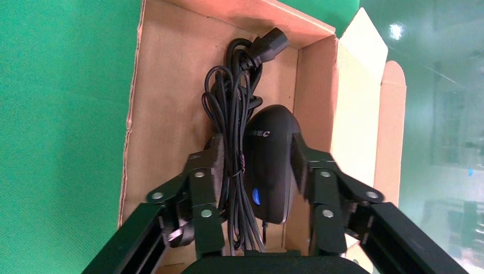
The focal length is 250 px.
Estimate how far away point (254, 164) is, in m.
0.196
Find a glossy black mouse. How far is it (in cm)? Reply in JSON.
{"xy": [269, 163], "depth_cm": 18.8}
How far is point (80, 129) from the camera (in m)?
0.169
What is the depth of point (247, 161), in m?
0.204
